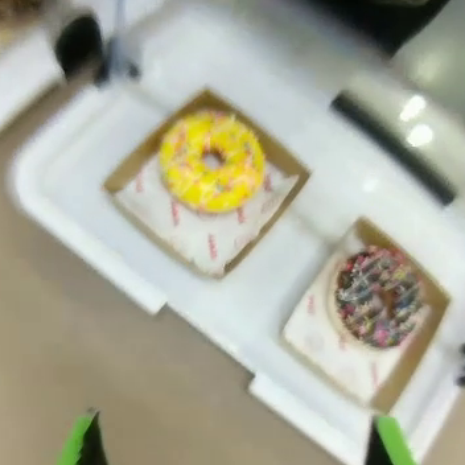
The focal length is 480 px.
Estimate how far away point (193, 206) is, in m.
0.408
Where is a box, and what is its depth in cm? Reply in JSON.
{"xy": [291, 168], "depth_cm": 43.6}
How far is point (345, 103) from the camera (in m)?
0.252
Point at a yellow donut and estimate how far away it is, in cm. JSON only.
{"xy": [202, 138], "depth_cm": 40.8}
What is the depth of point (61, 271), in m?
0.402
